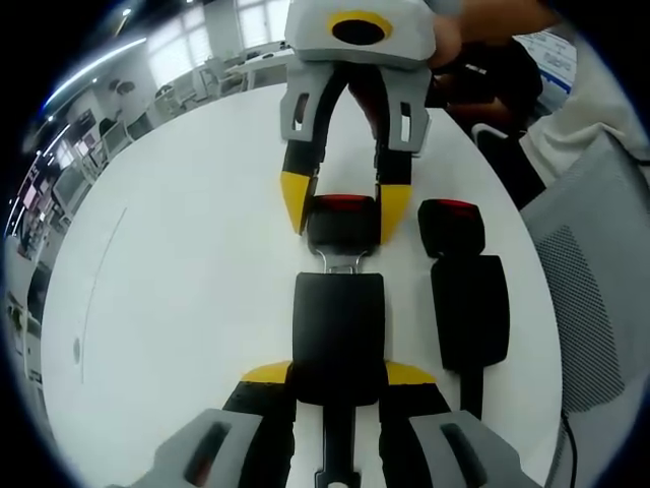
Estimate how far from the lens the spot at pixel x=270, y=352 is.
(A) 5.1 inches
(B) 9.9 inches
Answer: A
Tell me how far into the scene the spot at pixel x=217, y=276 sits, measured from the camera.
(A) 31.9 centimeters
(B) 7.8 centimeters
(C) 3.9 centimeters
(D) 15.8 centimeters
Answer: D
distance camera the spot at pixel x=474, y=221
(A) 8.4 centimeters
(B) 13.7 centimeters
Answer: B
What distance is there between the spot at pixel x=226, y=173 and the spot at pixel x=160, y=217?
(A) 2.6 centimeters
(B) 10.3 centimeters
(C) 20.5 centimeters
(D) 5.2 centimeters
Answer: B
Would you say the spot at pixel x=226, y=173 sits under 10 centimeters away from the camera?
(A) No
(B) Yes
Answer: A
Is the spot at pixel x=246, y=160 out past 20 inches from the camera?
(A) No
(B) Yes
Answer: A
